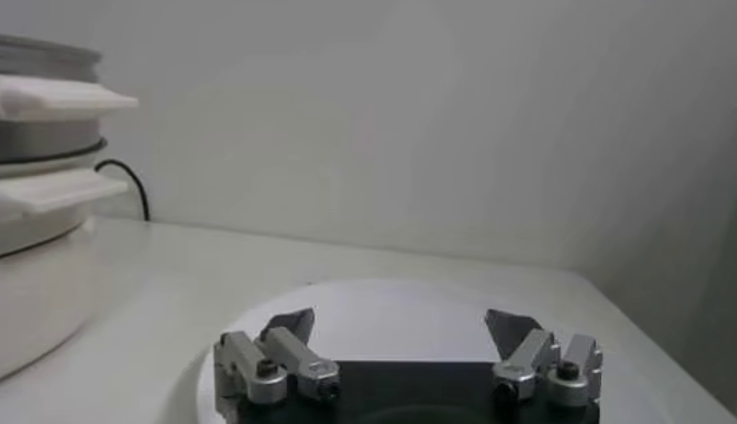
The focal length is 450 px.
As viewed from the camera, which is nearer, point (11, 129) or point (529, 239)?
point (11, 129)

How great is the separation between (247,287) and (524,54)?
0.448 meters

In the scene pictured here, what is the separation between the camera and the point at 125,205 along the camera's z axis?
0.664 meters

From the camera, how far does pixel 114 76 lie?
0.622m

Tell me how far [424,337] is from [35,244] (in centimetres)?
31.4

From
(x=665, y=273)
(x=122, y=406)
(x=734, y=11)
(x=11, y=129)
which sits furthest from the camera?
(x=665, y=273)

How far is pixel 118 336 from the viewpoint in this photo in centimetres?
38.0

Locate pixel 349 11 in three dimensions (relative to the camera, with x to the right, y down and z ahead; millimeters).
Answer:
(-24, -256, 581)

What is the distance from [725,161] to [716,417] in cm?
40.8

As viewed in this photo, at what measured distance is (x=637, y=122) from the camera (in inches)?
23.54

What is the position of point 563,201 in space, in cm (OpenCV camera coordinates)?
(27.5, -1.5, 63.2)

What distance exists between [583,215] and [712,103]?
0.219 meters

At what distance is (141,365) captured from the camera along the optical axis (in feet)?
1.136

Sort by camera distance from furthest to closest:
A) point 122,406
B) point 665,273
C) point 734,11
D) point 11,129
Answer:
point 665,273
point 734,11
point 122,406
point 11,129

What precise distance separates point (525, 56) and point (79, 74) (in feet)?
1.622

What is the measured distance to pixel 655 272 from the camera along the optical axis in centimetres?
65.4

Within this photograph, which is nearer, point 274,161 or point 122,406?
point 122,406

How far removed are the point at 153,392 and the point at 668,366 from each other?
1.459ft

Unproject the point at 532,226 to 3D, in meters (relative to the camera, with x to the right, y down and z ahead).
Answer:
(0.235, 0.021, 0.643)

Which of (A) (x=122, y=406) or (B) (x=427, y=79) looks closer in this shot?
(A) (x=122, y=406)

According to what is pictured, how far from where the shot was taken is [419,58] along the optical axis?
1.936ft

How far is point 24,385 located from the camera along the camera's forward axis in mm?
312

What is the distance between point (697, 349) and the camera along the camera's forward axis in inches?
26.88
